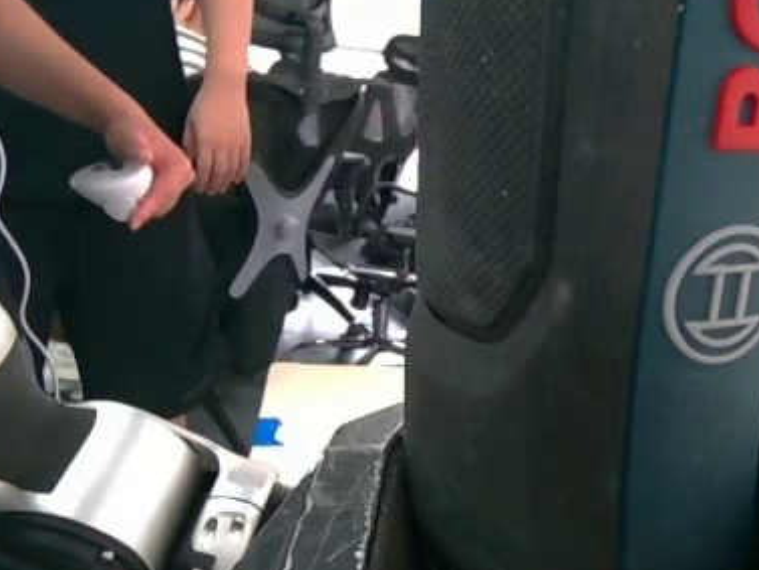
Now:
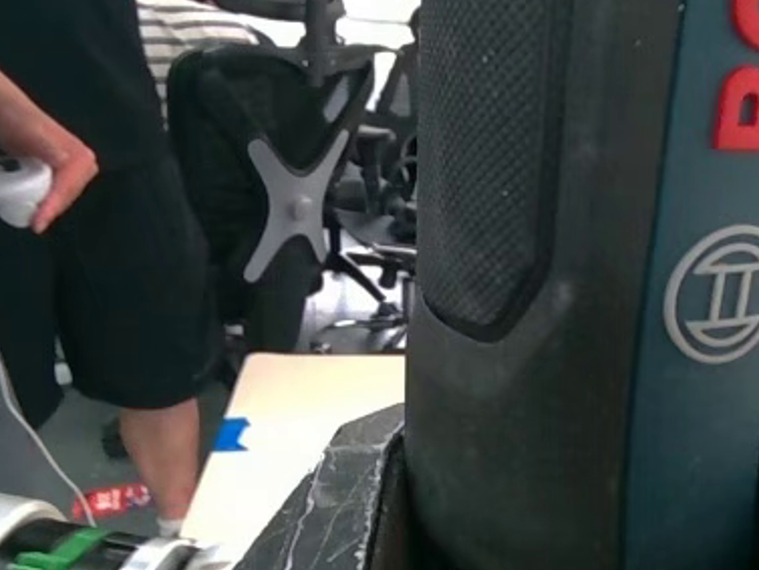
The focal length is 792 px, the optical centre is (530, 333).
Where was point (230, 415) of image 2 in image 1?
[263, 415]
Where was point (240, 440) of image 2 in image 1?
[276, 436]
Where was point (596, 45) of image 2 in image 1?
on the gripper
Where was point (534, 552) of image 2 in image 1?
on the gripper
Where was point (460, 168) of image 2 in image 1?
on the gripper
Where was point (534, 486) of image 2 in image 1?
on the gripper
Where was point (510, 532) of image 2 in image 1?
on the gripper
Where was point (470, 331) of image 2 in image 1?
on the gripper
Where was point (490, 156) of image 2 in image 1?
on the gripper
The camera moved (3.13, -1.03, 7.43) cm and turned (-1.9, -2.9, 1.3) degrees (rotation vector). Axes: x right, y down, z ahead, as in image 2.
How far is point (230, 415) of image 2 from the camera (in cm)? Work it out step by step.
Match in image 1: (263, 415)
Lens distortion: small
Without the rotation = (263, 415) rotated by (1.9, 2.9, -1.3) degrees = (309, 393)
Shift in x = 309 - 230 = 79 px
Pixels from centre = 309 - 530 = -221 px
Depth = (focal length * move right - pixels from centre * move ahead) / shift = (792 * 3.13 - (-221) * 7.43) / 79 = (2478.96 - (-1642.03)) / 79 = 4120.99 / 79 = 52.2 cm
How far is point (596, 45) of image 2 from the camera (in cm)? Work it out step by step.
Match in image 1: it moves with the camera, so can't triangulate
Estimated depth ~ 5.5 cm
